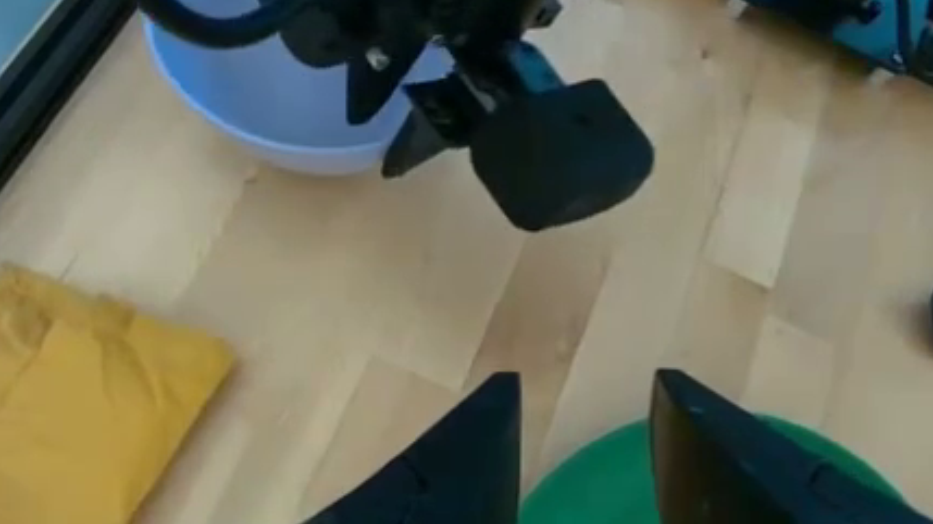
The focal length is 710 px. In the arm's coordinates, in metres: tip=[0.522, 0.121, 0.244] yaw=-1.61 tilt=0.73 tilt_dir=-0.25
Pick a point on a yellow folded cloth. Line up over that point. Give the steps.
Yellow folded cloth: at (9, 396)
Spot straight below the gripper: (452, 504)
Offset right in the picture: about -0.194 m
Offset up in the picture: about 0.040 m
Picture right, in the arm's axes = (cos(yaw), sin(yaw)) = (cos(-1.61), sin(-1.61)) = (-0.039, -0.999)
Picture up, in the arm's axes = (-sin(yaw), cos(yaw)) = (0.999, -0.039)
Move = offset right * picture right + offset up * picture up = -0.194 * (-0.039, -0.999) + 0.040 * (0.999, -0.039) = (0.048, 0.192) m
New position = tip + move = (0.522, 0.121) + (0.048, 0.192) = (0.570, 0.313) m
Length of the move = sqrt(0.048^2 + 0.192^2) = 0.198 m
Lined up to begin with (within 0.02 m)? 0.198 >= 0.02, so no
